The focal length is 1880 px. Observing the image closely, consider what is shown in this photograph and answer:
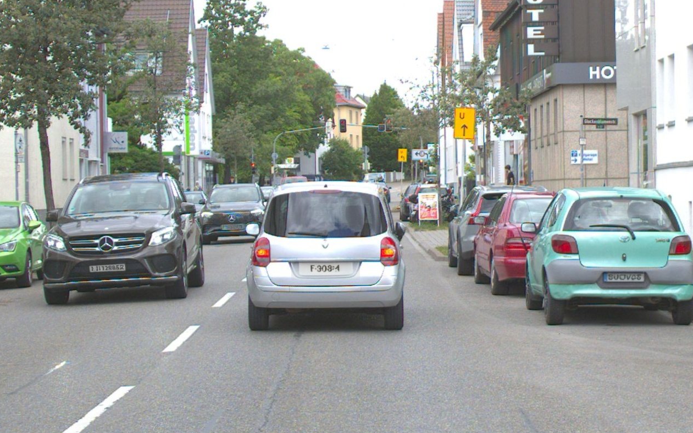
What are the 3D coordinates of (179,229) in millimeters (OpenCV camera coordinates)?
(-2303, 182, 26163)

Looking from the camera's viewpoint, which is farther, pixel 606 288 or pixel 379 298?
pixel 606 288

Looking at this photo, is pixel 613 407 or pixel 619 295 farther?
pixel 619 295

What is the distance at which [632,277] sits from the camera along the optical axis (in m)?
20.1

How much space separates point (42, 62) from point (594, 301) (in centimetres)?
2015

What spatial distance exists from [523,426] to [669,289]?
820cm

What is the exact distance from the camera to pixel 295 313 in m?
19.0

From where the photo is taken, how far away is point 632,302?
20.1 meters

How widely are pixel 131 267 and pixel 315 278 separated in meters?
7.23

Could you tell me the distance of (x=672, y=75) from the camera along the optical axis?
3872 centimetres

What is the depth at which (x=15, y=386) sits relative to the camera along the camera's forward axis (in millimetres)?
15567

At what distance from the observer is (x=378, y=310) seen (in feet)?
62.3

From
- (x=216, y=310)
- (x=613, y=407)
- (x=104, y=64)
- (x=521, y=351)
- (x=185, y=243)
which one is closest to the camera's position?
(x=613, y=407)

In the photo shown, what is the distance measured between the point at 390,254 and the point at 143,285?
770 cm

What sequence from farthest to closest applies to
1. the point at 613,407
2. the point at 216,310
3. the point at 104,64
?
the point at 104,64, the point at 216,310, the point at 613,407

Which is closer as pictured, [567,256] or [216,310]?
[567,256]

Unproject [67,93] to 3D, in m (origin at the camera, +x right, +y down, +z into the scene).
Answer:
(-5.63, -2.48, 38.20)

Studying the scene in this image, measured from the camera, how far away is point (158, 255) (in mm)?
25997

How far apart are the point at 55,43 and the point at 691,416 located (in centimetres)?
2667

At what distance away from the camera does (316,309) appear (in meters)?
19.0

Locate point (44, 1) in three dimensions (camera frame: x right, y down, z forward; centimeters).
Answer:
(-607, -429, 3791)

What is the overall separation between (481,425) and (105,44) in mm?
28335

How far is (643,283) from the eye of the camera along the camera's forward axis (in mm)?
20096
